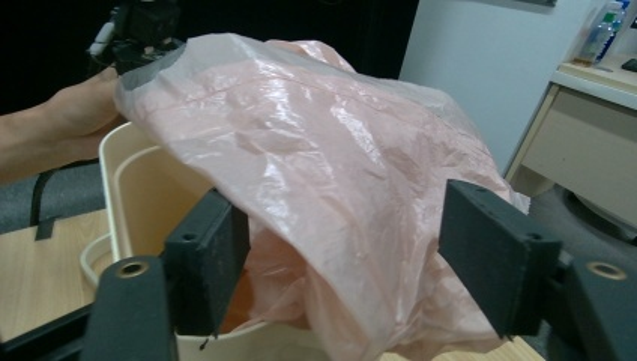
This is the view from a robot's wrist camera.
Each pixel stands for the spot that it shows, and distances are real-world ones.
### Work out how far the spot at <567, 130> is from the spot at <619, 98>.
roughly 191 millimetres

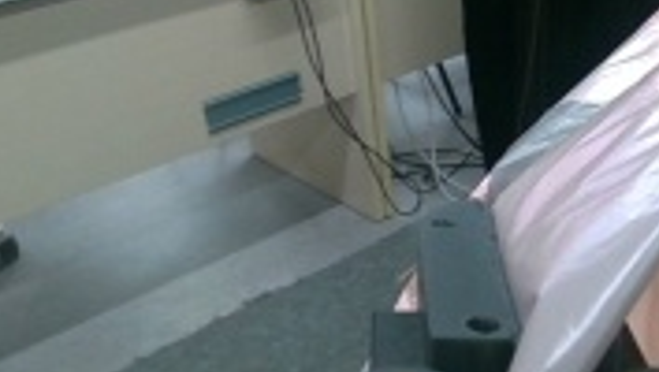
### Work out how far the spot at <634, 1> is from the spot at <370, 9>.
roughly 515 millimetres

